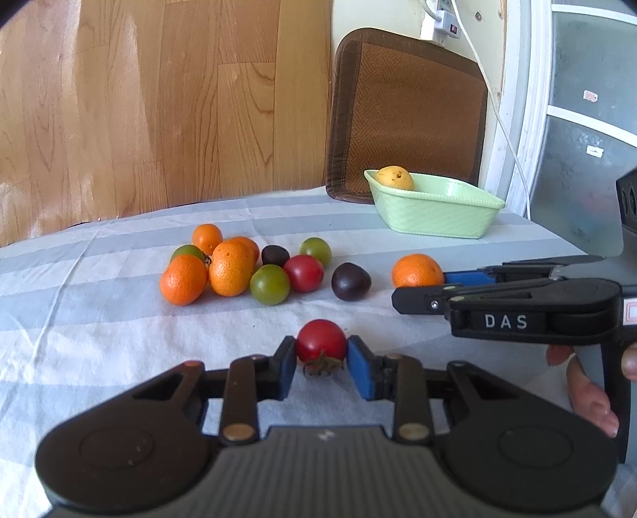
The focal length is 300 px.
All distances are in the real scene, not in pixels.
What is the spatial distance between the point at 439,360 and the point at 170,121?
18.18 inches

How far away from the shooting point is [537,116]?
46.8cm

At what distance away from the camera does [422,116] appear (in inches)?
19.26

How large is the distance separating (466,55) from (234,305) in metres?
0.66

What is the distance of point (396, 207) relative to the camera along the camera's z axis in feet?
1.08

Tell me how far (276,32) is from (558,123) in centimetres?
59.1

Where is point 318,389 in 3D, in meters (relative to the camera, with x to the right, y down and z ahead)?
(-0.004, 0.063, 0.154)

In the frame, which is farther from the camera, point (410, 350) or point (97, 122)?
point (97, 122)

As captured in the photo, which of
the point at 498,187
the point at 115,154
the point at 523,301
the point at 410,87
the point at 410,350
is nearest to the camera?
the point at 523,301

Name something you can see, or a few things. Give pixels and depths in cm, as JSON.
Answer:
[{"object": "blue-and-white striped cloth", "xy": [120, 327], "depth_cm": 17.5}, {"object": "light green basket", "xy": [437, 207], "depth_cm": 31.9}, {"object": "brown woven cushion", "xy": [405, 108], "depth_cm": 47.0}, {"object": "wooden panel", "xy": [159, 100], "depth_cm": 33.8}, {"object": "red tomato", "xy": [321, 341], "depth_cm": 14.3}]

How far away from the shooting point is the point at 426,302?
18.2 centimetres

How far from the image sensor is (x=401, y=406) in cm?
7.0

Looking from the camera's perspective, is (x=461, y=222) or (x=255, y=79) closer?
(x=461, y=222)

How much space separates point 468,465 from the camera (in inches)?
1.79

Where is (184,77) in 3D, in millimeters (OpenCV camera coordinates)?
(-212, -294, 336)

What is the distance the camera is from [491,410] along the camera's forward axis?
0.201 feet

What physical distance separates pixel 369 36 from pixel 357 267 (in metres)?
0.41

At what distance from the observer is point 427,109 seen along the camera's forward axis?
483 mm
